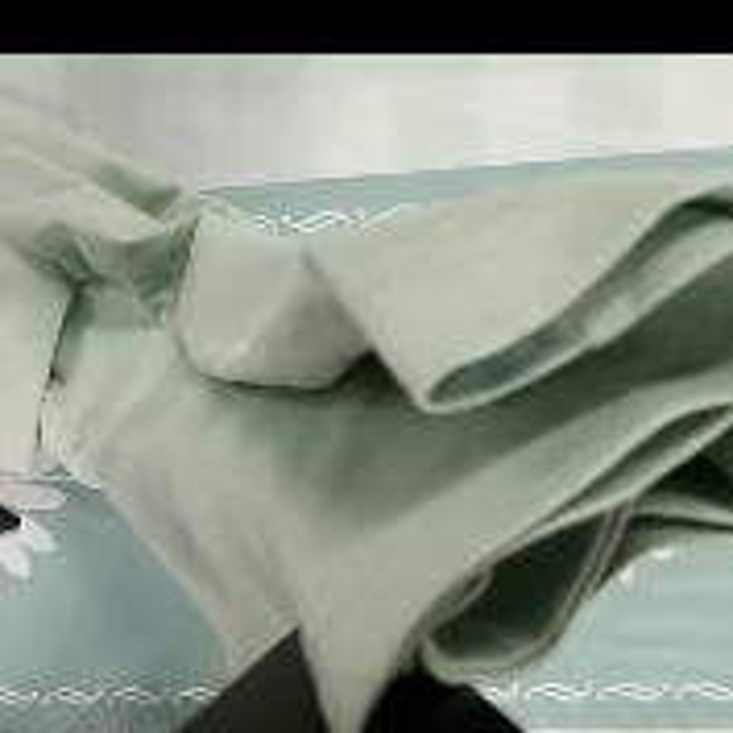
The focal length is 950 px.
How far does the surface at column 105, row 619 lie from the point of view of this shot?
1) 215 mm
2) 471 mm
2) 471 mm
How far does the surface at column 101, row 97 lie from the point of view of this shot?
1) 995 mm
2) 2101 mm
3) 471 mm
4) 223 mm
3) 471 mm
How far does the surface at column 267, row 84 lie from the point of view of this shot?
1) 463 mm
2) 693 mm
1) 463 mm
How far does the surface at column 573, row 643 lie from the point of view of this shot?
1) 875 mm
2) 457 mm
2) 457 mm
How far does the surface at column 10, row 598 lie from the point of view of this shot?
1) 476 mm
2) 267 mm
1) 476 mm
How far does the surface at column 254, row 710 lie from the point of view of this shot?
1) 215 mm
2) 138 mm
2) 138 mm
